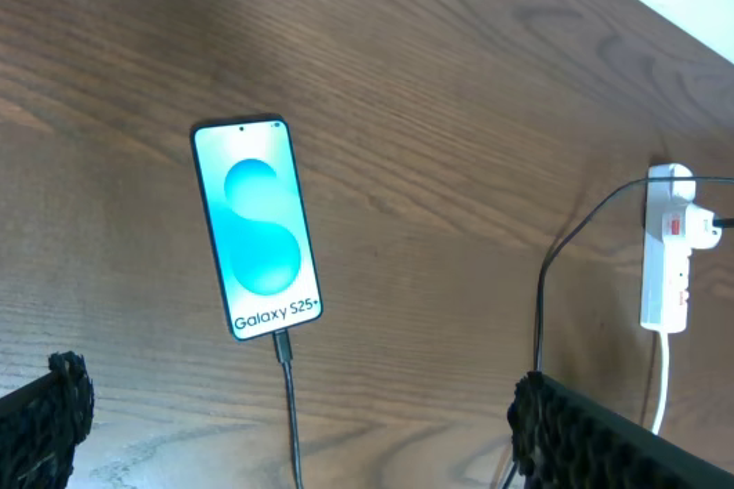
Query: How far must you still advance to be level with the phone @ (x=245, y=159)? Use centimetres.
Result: 25.0 cm
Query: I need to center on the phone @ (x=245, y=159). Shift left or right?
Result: left
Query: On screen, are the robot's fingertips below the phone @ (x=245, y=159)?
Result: yes
